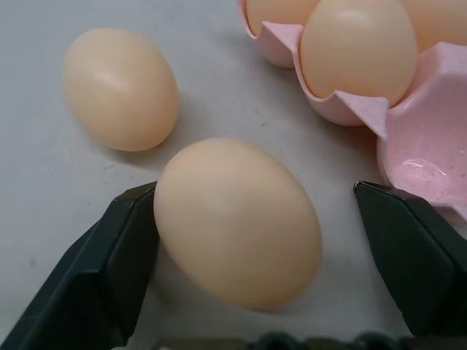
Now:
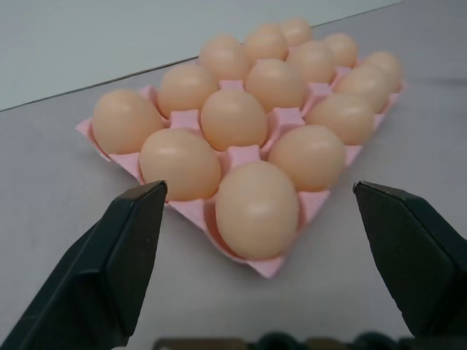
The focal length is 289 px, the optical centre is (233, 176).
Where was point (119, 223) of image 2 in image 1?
on the gripper
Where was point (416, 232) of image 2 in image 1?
on the gripper
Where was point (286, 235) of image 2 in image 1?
moved
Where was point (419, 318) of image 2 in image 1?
on the gripper
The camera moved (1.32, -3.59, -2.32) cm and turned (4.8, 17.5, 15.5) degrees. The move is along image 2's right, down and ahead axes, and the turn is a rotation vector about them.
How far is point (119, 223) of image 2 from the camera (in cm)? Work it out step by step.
Match in image 1: it moves with the camera, so can't triangulate
Depth ≈ 6.8 cm
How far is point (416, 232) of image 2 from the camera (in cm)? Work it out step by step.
Match in image 1: it moves with the camera, so can't triangulate
Depth ≈ 7.0 cm
